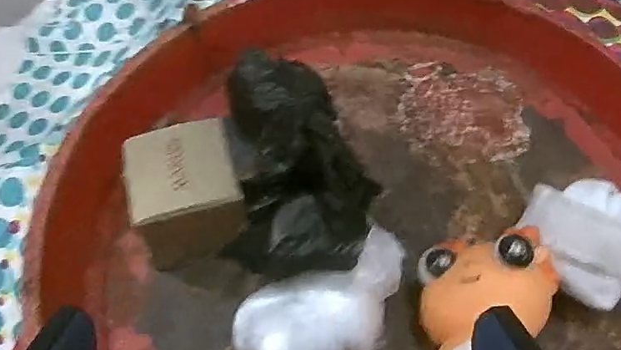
(1) Distance between the crinkled black plastic bag @ (311, 193) and the small tan box @ (186, 200) please
Report lengths in meters. Reply in plain English.
Solution: Roughly 0.048m in a straight line.
(2) How wide is the small tan box @ (186, 200), for grasping purposes (meters)? Reply in plain English.
Solution: roughly 0.044m
(3) What's the depth of the orange toy in this frame (meters)? Reply in plain English.
Solution: 0.171m.
